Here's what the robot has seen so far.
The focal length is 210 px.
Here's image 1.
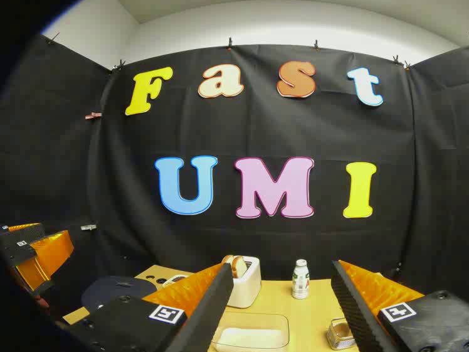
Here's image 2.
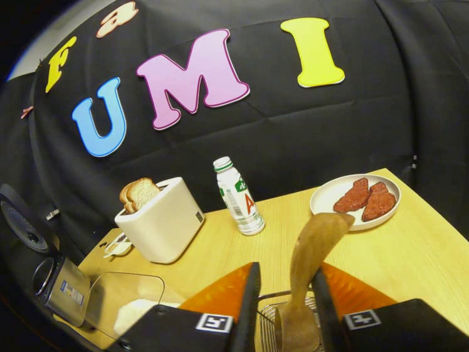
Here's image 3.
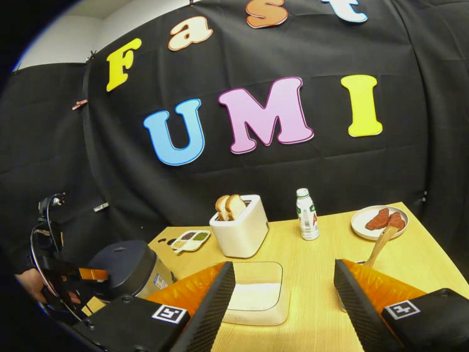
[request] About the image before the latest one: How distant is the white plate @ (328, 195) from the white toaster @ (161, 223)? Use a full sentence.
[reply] The white toaster @ (161, 223) and the white plate @ (328, 195) are 40.4 cm apart.
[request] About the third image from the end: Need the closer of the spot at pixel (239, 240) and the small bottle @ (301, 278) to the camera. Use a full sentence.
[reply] Of the spot at pixel (239, 240) and the small bottle @ (301, 278), the one in front from the camera's view is the small bottle @ (301, 278).
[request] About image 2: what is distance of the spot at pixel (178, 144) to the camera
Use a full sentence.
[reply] The range from the camera to the spot at pixel (178, 144) is 69.2 cm.
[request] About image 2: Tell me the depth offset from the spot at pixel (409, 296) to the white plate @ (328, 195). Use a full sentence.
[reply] The depth of the white plate @ (328, 195) minus the depth of the spot at pixel (409, 296) comes out to 30.1 cm.
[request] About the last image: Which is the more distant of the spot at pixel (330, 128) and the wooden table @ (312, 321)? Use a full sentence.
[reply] Looking at the spot at pixel (330, 128) and the wooden table @ (312, 321), the one further back is the spot at pixel (330, 128).
